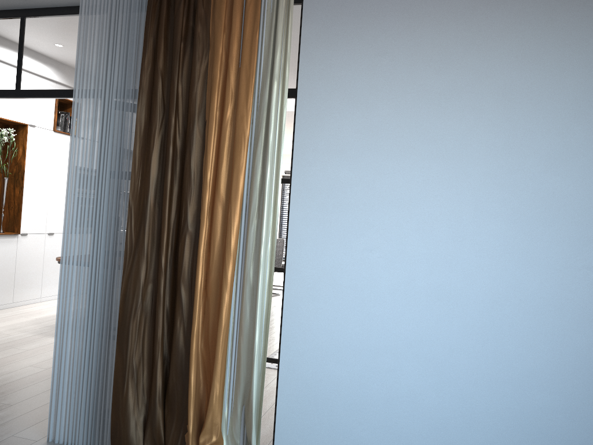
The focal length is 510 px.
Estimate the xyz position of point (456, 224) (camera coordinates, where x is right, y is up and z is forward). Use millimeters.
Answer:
(779, -76, 2506)

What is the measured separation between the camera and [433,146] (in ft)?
8.35

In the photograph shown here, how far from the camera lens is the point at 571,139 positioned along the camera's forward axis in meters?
2.38

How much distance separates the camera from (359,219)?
2.63 m

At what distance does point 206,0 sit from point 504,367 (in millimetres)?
2429

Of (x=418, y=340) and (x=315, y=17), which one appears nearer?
(x=418, y=340)

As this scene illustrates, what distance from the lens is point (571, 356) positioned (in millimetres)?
2352

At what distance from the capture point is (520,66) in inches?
96.5

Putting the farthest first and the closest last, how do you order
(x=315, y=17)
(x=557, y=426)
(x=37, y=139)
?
(x=37, y=139) > (x=315, y=17) > (x=557, y=426)

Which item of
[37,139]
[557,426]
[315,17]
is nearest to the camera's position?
[557,426]

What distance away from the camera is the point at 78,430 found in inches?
117

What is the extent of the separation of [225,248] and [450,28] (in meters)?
1.58

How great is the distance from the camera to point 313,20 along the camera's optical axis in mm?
2731

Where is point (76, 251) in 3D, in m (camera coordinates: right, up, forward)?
(-1.30, -0.25, 3.02)

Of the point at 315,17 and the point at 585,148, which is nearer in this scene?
the point at 585,148

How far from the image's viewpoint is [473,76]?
2507 millimetres

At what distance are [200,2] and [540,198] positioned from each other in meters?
2.02

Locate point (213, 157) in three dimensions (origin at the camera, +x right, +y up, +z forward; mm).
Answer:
(-449, 279, 2774)

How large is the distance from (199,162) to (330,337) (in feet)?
3.81

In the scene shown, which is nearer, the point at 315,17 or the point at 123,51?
the point at 315,17

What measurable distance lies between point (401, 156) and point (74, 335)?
2127 mm

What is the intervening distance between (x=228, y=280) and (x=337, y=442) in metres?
1.00

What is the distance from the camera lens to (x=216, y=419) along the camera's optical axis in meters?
2.62
